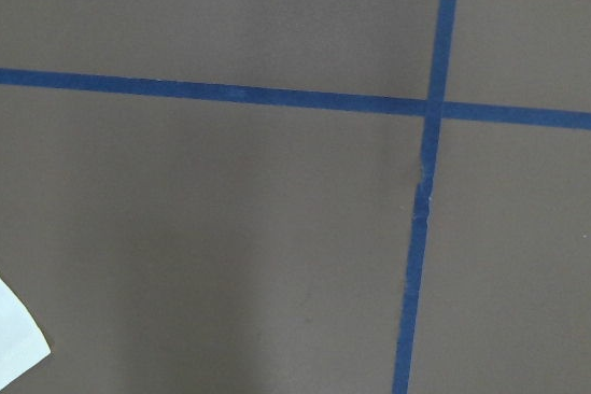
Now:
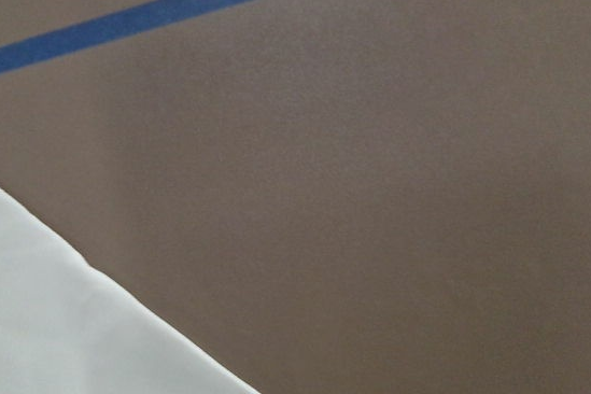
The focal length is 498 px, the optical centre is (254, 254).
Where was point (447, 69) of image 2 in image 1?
[142, 159]
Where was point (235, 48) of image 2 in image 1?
[42, 110]
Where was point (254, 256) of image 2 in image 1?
[26, 222]
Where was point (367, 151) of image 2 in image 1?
[94, 187]
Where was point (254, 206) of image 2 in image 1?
[32, 197]
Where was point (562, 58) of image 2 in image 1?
[195, 173]
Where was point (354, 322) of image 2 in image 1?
[66, 268]
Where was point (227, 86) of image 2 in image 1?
[33, 129]
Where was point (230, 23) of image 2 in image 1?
[43, 94]
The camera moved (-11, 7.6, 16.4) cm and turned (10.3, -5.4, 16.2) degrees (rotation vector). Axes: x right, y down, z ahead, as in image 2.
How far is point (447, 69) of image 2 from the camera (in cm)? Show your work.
In image 1: (142, 159)
Lens distortion: small
With the camera's turn undone = (142, 159) rotated by (-10.3, 5.4, -16.2) degrees = (182, 277)
Parallax in x = 182 - 447 = -265 px
Pixels from centre = 182 - 254 = -72 px
Depth = (focal length * move right - pixels from centre * move ahead) / parallax = (498 * (-11) - (-72) * 16.4) / (-265) = (-5478 - (-1180.8)) / (-265) = -4297.2 / (-265) = 16.2 cm
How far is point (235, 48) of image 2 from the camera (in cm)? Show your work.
In image 1: (42, 110)
Lens distortion: small
With the camera's turn undone = (42, 110) rotated by (-10.3, 5.4, -16.2) degrees = (82, 259)
Parallax in y = 259 - 48 = 211 px
Pixels from centre = 259 - 254 = 5 px
Depth = (focal length * move down - pixels from centre * move ahead) / parallax = (498 * 7.6 - 5 * 16.4) / 211 = (3784.8 - 82) / 211 = 3702.8 / 211 = 17.5 cm
